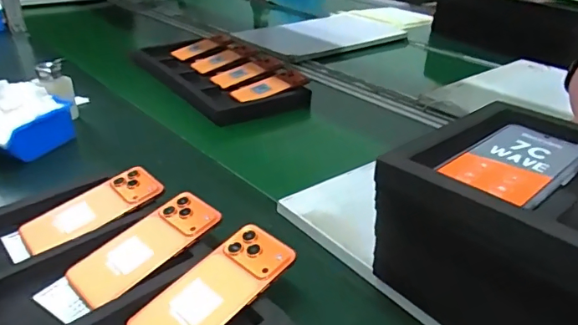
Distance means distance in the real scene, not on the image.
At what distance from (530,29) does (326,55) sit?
609 mm

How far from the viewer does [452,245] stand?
0.392 metres

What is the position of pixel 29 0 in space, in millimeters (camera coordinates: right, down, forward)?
(-946, -592, 1713)

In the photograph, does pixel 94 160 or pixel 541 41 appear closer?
pixel 94 160

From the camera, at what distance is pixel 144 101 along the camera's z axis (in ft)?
3.349

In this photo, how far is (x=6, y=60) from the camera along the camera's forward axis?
1.357 meters

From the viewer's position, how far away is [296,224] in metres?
0.597

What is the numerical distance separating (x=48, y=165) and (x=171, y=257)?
0.381m

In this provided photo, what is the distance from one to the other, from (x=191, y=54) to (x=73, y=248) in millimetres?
800

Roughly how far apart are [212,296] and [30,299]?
7.58 inches

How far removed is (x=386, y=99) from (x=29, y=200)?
720 mm

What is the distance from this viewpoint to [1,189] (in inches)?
27.09

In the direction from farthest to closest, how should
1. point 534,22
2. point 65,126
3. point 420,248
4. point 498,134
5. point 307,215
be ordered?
point 534,22 → point 65,126 → point 307,215 → point 498,134 → point 420,248

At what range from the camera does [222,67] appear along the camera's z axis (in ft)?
3.730

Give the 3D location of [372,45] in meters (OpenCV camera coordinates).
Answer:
(0.249, -0.348, 1.401)

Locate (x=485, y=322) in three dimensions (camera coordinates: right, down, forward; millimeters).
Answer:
(171, 139, 413)

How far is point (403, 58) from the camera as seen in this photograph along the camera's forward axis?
56.35 inches

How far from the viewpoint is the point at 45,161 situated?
0.765 meters

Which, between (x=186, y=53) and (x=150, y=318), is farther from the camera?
(x=186, y=53)

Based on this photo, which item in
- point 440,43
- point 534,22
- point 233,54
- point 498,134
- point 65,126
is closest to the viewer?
point 498,134

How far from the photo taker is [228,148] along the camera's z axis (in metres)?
0.928

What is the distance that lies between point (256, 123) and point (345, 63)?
52.8cm

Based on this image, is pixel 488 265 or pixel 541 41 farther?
pixel 541 41
